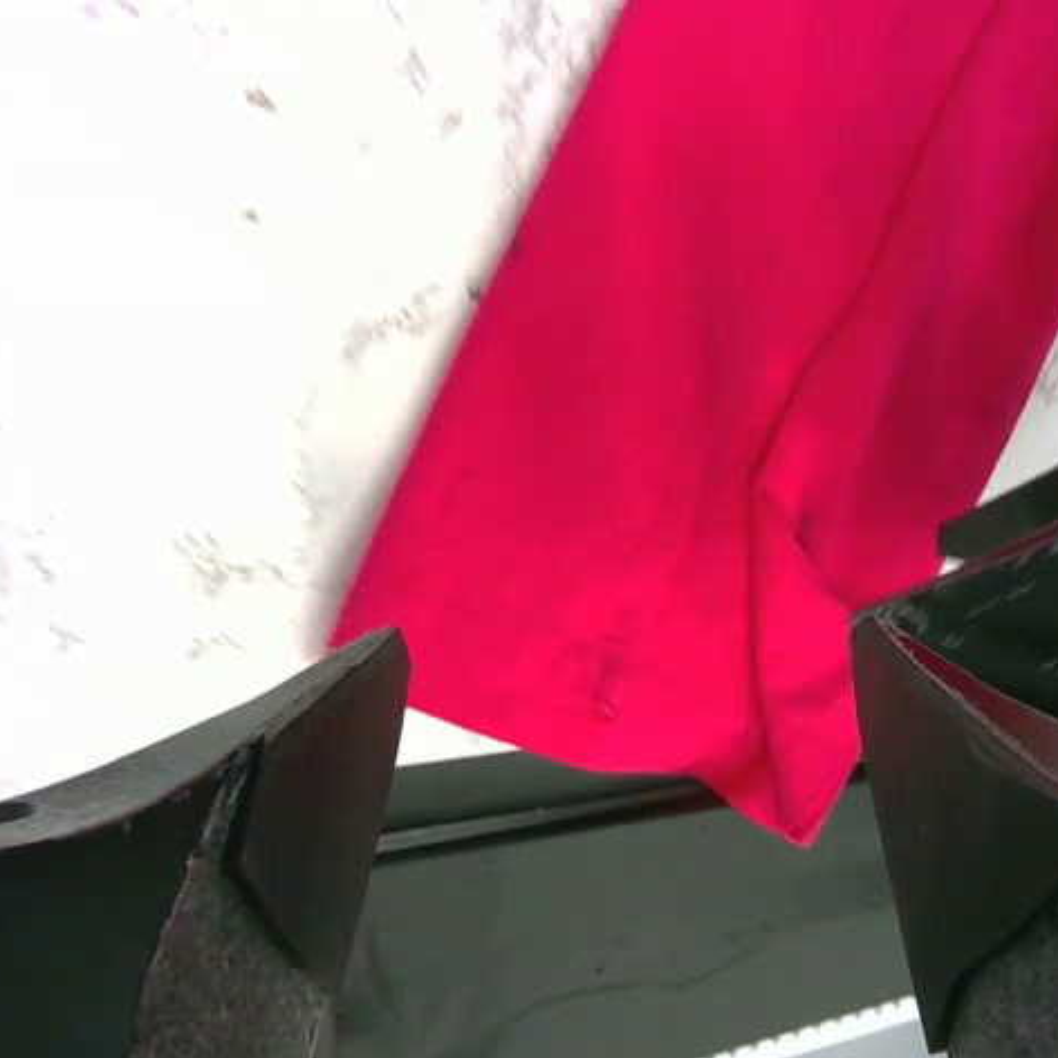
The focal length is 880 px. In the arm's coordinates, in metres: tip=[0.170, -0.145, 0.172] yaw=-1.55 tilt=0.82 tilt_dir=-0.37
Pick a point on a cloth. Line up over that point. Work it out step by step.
Cloth: pixel (785, 285)
Spot straight below the gripper: (452, 538)
Gap right in the picture ~ 0.128 m
Gap up in the picture ~ 0.088 m
Picture right, in the arm's axes = (cos(yaw), sin(yaw)) = (cos(-1.55), sin(-1.55)) = (0.021, -1.000)
Picture up, in the arm's axes = (-sin(yaw), cos(yaw)) = (1.000, 0.021)
Move = gap right * picture right + gap up * picture up = 0.128 * (0.021, -1.000) + 0.088 * (1.000, 0.021) = (0.091, -0.126) m
Goal = tip + move = (0.170, -0.145) + (0.091, -0.126) = (0.261, -0.271) m
Length of the move = sqrt(0.091**2 + (-0.126)**2) = 0.155 m
Lined up to begin with (within 0.02 m)? 0.155 >= 0.02, so no
